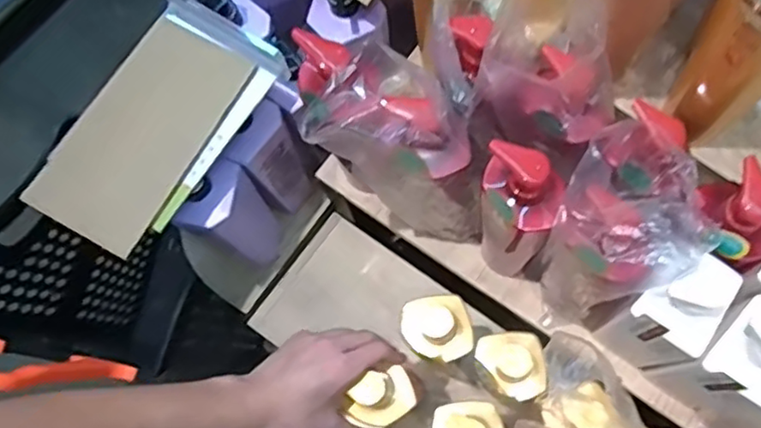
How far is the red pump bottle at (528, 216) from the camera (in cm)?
62.4
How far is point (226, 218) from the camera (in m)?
0.753
